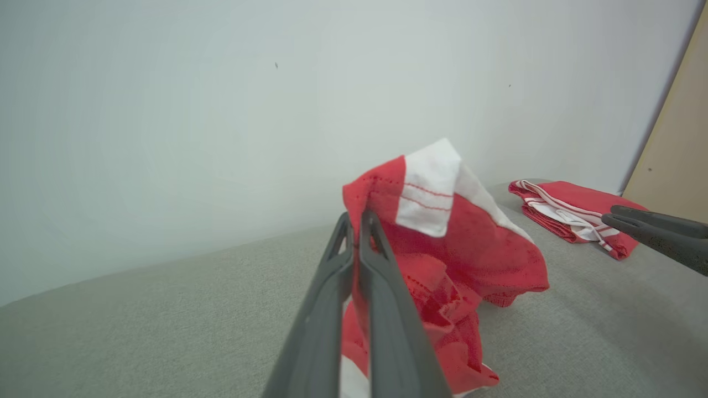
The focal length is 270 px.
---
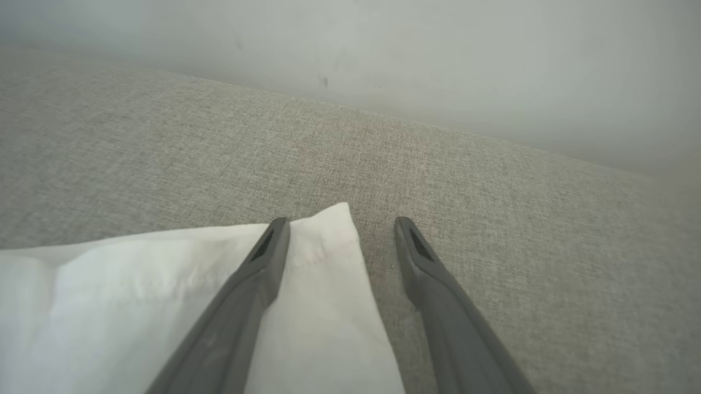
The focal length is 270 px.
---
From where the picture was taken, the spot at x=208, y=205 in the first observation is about 49.0cm away.
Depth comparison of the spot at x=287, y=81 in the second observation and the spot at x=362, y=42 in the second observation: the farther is the spot at x=287, y=81 in the second observation.
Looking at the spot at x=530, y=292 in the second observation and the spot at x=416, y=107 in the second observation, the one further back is the spot at x=416, y=107 in the second observation.
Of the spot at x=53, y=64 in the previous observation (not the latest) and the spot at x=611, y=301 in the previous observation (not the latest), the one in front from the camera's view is the spot at x=611, y=301 in the previous observation (not the latest).
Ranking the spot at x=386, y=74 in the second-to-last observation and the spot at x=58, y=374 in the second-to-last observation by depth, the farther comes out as the spot at x=386, y=74 in the second-to-last observation.
